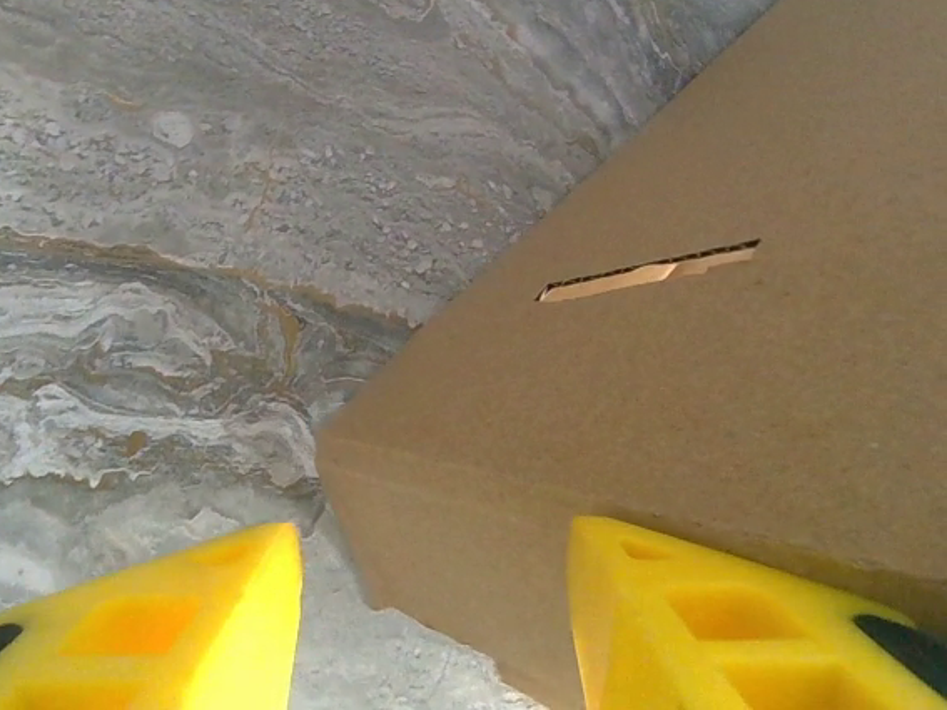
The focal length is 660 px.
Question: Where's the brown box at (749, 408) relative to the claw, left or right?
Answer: From what I can see, right.

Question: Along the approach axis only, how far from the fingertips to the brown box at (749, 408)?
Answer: 1.0 centimetres along the approach axis.

